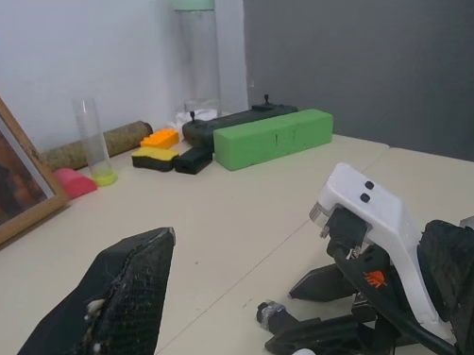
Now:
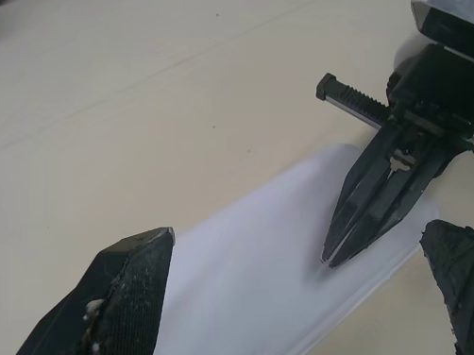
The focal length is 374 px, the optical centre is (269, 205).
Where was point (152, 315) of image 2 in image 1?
on the gripper
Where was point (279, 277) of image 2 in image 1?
out of view
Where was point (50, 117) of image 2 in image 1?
out of view
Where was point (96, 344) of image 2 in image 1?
on the gripper
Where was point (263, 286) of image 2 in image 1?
out of view
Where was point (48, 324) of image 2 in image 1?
on the gripper
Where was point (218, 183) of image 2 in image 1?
out of view
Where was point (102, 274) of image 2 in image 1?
on the gripper
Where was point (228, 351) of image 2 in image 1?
out of view
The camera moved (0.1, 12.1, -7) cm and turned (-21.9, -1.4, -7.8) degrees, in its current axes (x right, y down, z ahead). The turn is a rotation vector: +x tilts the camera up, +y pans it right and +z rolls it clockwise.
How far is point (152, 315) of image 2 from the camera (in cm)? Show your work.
Same point in image 1: it moves with the camera, so can't triangulate
Depth by eye ≈ 8.4 cm
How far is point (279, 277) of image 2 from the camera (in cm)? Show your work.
Same point in image 1: out of view, so can't triangulate
Depth by eye ≈ 21.3 cm
